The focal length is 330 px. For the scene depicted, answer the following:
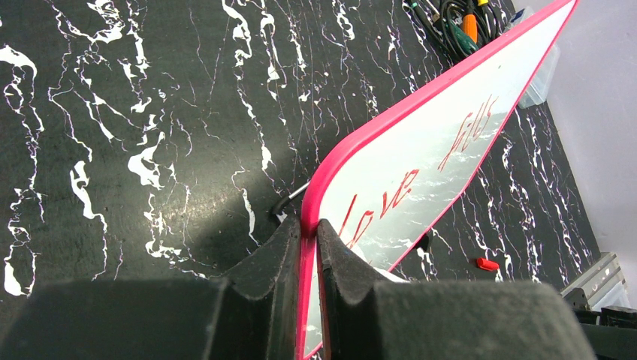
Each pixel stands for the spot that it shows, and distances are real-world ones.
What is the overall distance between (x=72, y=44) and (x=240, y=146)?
0.593 ft

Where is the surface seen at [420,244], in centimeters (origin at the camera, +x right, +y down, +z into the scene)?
(15.2, 8.7, 45.8)

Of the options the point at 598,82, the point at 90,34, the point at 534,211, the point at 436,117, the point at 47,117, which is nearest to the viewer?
the point at 436,117

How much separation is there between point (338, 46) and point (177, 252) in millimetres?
345

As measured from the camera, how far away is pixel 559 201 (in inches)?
26.53

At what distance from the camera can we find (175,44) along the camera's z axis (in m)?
0.347

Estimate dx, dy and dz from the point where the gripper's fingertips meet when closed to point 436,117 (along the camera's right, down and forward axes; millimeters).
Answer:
(73, -55, 34)

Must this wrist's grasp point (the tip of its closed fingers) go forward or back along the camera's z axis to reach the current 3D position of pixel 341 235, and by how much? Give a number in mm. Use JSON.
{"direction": "forward", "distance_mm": 29}

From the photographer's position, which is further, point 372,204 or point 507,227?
point 507,227

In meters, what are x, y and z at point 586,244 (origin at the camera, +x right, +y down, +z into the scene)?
(0.590, 0.133, 0.691)

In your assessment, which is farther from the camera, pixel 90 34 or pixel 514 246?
pixel 514 246

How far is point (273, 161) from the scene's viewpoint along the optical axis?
374mm

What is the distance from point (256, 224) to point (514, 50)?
0.900 ft

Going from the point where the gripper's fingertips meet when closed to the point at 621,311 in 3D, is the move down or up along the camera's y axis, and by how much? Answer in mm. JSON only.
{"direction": "down", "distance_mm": 180}

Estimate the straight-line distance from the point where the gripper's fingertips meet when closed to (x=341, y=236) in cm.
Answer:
3.7

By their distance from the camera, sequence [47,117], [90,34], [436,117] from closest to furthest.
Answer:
[436,117] < [47,117] < [90,34]

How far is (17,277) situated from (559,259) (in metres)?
0.809

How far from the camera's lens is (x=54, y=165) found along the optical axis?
0.899 feet

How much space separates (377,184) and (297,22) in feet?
1.123

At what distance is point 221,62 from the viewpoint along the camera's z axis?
36.9cm

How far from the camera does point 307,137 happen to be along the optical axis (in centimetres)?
40.3

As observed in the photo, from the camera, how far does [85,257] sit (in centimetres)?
27.1

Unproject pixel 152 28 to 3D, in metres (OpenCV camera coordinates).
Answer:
(-0.169, -0.164, 0.340)

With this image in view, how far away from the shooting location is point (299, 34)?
17.01 inches

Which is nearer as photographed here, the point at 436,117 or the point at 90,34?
the point at 436,117

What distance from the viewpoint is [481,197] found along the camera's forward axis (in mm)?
548

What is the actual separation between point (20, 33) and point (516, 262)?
28.43 inches
